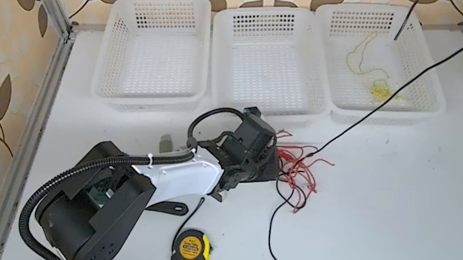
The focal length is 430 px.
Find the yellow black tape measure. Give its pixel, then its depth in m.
(192, 249), 0.813 m
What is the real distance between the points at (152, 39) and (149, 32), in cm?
2.1
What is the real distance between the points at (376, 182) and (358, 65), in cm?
30.6
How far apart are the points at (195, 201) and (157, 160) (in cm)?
38.0
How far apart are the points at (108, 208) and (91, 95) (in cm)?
52.9
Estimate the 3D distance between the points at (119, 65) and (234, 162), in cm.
53.8
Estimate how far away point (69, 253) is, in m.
0.466
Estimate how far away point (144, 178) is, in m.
0.499
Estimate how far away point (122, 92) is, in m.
1.079
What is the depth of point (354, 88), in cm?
108.3
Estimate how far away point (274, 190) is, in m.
0.913
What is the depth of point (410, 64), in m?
1.080
